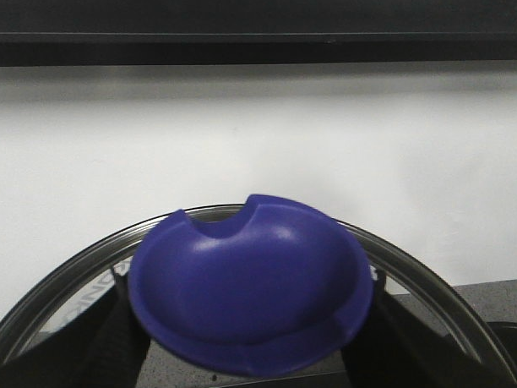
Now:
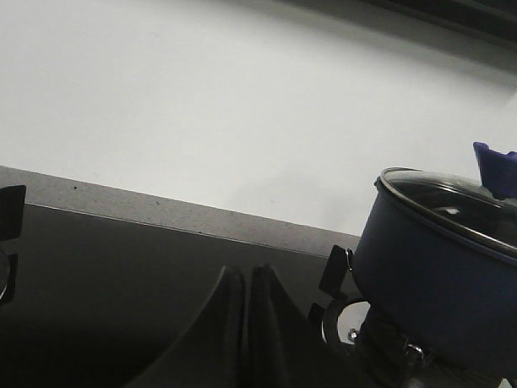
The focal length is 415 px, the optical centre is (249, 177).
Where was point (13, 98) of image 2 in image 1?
out of view
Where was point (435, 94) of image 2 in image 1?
[467, 125]
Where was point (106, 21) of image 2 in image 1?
[36, 166]
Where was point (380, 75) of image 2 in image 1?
[392, 125]
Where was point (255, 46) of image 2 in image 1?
[227, 138]
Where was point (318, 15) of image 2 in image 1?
[297, 81]
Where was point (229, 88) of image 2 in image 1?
[208, 191]
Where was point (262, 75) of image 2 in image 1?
[244, 167]
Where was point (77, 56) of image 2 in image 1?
[17, 211]
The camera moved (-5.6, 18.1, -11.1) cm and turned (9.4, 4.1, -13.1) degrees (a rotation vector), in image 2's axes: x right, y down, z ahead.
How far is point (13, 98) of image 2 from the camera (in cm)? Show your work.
In image 1: out of view, so can't triangulate
Depth by eye ≈ 49.1 cm
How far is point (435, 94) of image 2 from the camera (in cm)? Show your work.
In image 1: (467, 125)
Lens distortion: small
With the camera's turn undone = (467, 125) rotated by (-9.4, -4.1, 13.1) degrees = (429, 239)
Shift in y = 239 − 94 = 145 px
Pixels from centre = 239 − 177 = 62 px
Depth = (focal length × move down − pixels from centre × move ahead) ÷ shift = (415 × 18.1 − 62 × (-11.1)) ÷ 145 = (7511.5 − (-688.2)) ÷ 145 = 8199.7 ÷ 145 = 56.5 cm
